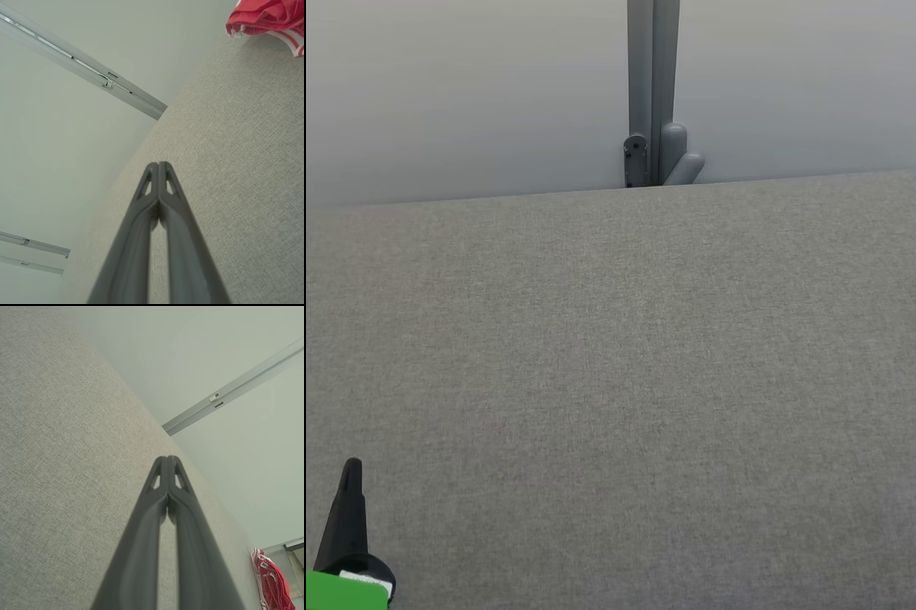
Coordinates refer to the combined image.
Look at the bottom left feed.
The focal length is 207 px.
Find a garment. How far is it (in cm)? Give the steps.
Position in the image: (272, 580)
Edge pixels: (258, 583), (284, 576)
Size in pixels = √((284 − 258)² + (583 − 576)²) = 27 px
True size ≈ 6.7 cm
Distance from the camera = focal length × true size ÷ size in pixels = 207 × 6.7 ÷ 27 = 51.4 cm
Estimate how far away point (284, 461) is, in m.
0.906
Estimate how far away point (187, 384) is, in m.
0.743
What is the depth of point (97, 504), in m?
0.222
